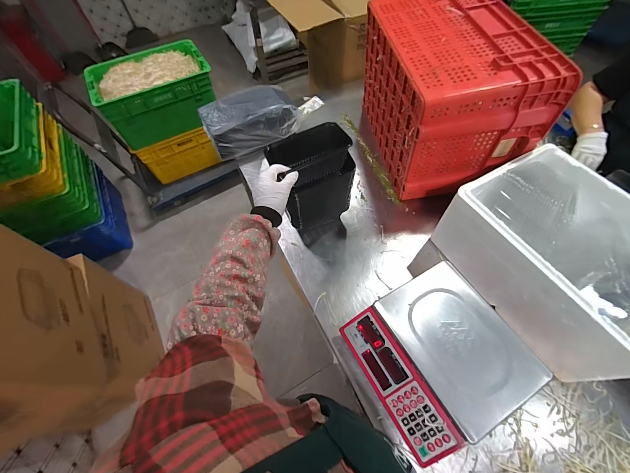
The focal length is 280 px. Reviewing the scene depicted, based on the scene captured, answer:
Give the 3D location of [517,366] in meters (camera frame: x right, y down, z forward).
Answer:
(0.396, 0.255, 0.541)

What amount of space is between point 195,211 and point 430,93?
5.454 ft

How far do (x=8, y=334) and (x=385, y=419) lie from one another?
923 millimetres

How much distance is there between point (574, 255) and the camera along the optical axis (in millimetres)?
643

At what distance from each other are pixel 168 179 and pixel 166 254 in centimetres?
50.7

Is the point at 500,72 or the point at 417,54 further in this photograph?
the point at 417,54

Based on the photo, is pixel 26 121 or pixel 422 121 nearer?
pixel 422 121

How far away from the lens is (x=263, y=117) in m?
0.957

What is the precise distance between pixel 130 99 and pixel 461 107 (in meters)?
1.546

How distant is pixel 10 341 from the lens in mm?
685

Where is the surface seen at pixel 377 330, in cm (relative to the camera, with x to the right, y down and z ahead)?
(14.2, 21.3, 62.5)

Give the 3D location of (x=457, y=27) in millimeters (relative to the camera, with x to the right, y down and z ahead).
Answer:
(368, -539, 713)

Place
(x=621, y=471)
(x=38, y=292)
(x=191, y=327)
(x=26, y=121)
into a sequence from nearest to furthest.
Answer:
1. (x=191, y=327)
2. (x=621, y=471)
3. (x=38, y=292)
4. (x=26, y=121)

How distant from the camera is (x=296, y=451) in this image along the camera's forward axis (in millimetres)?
247

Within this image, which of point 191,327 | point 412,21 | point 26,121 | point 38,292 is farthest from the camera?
point 26,121

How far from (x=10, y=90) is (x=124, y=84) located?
0.531m

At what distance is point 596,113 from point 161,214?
227.7cm

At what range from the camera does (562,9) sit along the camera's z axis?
1527mm

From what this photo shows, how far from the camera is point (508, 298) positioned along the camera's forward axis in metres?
0.648

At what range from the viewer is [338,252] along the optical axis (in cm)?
81.9

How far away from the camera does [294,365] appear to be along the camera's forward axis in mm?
1404

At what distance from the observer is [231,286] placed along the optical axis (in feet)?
1.370

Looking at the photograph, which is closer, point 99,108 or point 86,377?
point 86,377
